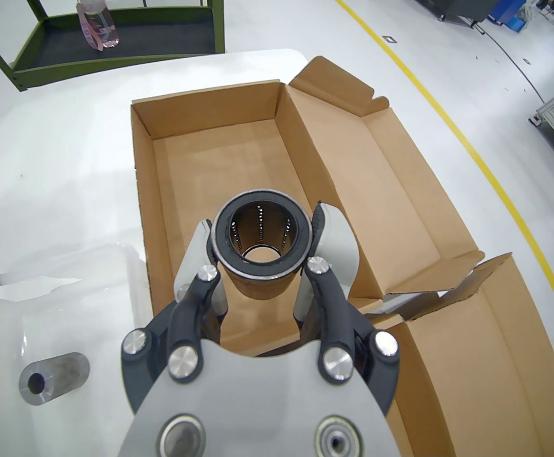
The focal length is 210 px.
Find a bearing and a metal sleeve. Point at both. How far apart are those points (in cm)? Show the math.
Bearing: at (262, 277), depth ~ 9.5 cm
Metal sleeve: at (53, 378), depth ~ 16.3 cm
Difference in the image plane ~ 22.1 cm
Depth difference = 16.3 - 9.5 = 6.8 cm
Straight-line distance = sqrt(difference in the image plane**2 + depth difference**2) = sqrt(22.1**2 + 6.8**2) = 23.1 cm
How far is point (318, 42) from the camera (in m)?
1.490
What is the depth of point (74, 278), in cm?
23.3
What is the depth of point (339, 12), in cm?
170.4
